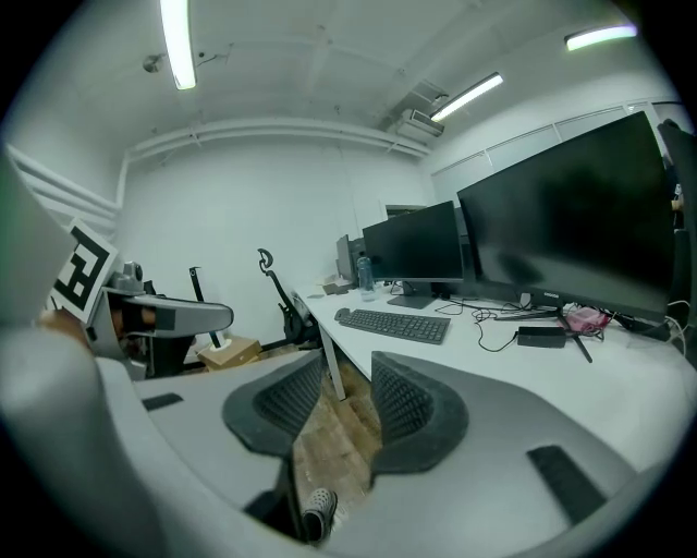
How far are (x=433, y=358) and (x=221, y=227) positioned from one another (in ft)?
7.600

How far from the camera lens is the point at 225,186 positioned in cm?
167.4

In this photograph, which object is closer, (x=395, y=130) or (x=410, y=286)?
(x=410, y=286)

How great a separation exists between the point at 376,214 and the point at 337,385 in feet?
7.871

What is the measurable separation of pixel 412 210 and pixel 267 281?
9.983 feet

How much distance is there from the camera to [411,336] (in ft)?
1.524

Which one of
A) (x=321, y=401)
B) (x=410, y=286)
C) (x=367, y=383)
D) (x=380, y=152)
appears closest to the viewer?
(x=410, y=286)

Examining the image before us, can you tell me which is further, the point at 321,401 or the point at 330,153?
the point at 330,153

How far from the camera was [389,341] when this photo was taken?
0.486 metres

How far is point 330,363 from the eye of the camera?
1029mm

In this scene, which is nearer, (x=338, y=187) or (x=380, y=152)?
(x=338, y=187)

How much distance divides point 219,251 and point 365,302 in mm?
1842

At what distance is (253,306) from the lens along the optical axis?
6.020 ft

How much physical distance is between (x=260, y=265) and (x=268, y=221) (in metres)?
0.849

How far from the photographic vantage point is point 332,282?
5.997ft

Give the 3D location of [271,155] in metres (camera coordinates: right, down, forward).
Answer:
(-1.062, -1.643, 1.899)

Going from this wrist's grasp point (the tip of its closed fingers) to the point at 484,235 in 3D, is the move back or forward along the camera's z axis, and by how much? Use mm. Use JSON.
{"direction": "forward", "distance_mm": 365}

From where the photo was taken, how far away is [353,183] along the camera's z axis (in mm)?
2417

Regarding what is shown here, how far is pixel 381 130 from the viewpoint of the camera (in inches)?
102.40

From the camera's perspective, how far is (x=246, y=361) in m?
1.288

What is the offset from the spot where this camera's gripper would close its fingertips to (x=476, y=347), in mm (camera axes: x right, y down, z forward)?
(343, 141, 239)

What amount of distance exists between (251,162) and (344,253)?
75.12 inches

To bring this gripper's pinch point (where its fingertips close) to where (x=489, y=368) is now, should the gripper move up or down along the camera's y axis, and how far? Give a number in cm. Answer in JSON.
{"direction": "down", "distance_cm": 15.6}

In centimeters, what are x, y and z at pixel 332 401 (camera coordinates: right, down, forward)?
(-11.3, 97.0, 105.4)

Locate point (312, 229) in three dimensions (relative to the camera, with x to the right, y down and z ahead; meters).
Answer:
(-0.481, -0.584, 2.150)

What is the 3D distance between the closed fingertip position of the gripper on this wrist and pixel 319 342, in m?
1.574

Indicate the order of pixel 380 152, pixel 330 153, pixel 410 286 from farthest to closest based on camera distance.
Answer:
pixel 380 152 > pixel 330 153 > pixel 410 286
